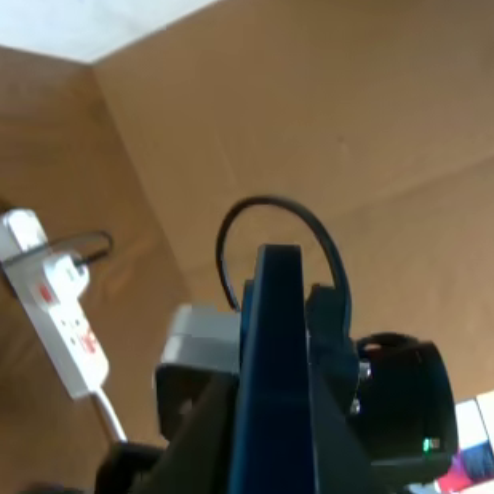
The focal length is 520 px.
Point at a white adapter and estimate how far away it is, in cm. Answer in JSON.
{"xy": [47, 277], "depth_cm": 49.9}
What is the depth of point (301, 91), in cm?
86.2
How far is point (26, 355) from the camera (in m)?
0.508
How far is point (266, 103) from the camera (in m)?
0.875
